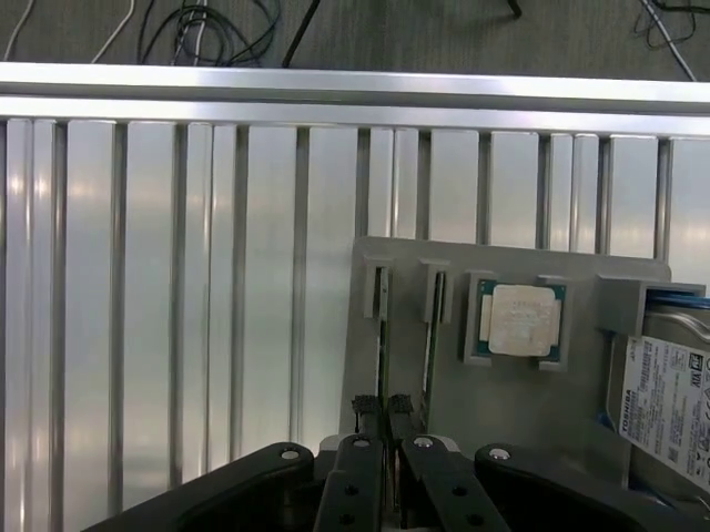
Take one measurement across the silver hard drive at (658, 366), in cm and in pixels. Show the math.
True size ≈ 10.3 cm
Edges: (658, 295), (658, 491)
Size in pixels = 491 − 295 = 196 px
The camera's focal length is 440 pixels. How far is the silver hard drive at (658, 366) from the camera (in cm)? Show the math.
Distance from the camera = focal length × true size / size in pixels = 440 × 10.3 / 196 = 23.1 cm
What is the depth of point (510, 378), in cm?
28.1
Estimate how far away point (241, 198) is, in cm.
28.8
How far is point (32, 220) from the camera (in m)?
0.286
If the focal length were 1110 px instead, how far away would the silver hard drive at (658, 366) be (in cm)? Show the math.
Distance from the camera = focal length × true size / size in pixels = 1110 × 10.3 / 196 = 58.3 cm
